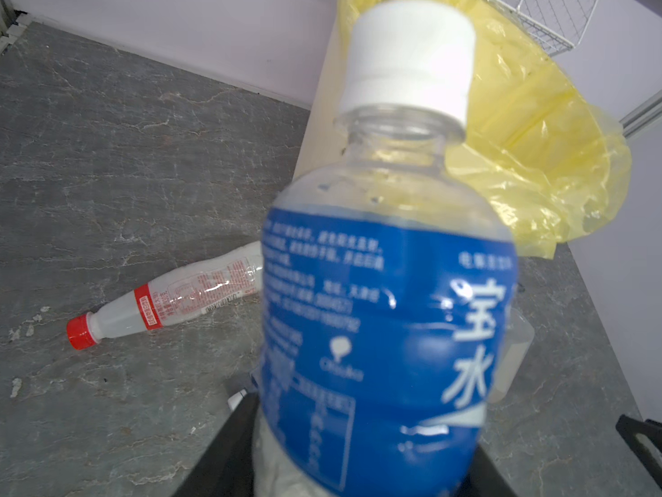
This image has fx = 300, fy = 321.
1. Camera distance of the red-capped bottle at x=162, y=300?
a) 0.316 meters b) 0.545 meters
a
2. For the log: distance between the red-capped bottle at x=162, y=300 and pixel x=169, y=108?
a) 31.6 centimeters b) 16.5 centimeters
a
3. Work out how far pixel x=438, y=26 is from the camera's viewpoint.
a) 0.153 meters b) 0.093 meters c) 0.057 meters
c
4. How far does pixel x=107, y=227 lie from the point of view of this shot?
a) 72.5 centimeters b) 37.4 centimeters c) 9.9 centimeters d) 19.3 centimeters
b
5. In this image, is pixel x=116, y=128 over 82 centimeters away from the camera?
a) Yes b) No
b
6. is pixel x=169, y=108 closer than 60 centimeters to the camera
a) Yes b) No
a
